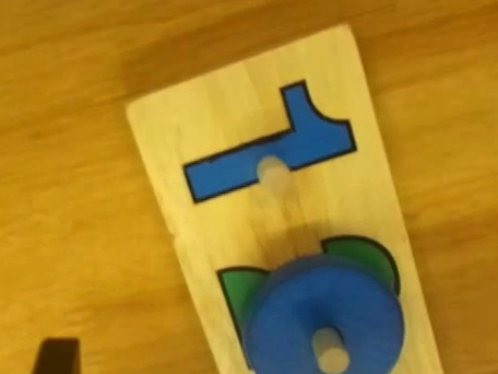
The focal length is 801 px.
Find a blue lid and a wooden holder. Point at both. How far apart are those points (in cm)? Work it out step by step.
Blue lid: at (284, 346), depth ≈ 19.0 cm
Wooden holder: at (240, 91), depth ≈ 18.2 cm
Offset across the image ≈ 6.0 cm
Depth offset = 19.0 - 18.2 = 0.8 cm
Distance = √(offset across the image² + depth offset²) = √(6.0² + 0.8²) = 6.1 cm
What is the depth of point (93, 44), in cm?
18.6
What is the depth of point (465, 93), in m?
0.187
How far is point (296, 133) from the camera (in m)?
0.184
